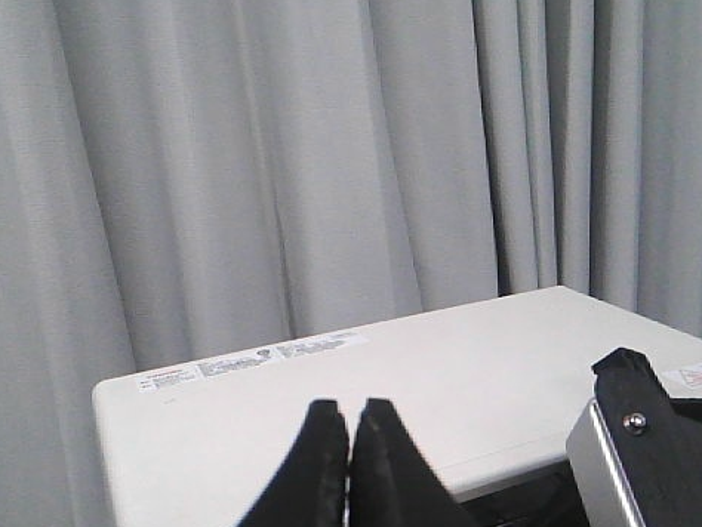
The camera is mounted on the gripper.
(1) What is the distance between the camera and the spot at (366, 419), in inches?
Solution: 4.0 inches
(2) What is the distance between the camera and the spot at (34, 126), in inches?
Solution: 21.1 inches
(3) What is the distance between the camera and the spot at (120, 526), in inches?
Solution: 12.2 inches
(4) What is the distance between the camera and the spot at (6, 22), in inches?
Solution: 20.3 inches
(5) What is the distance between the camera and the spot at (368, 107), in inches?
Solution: 25.5 inches
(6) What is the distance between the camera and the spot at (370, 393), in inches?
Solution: 16.2 inches
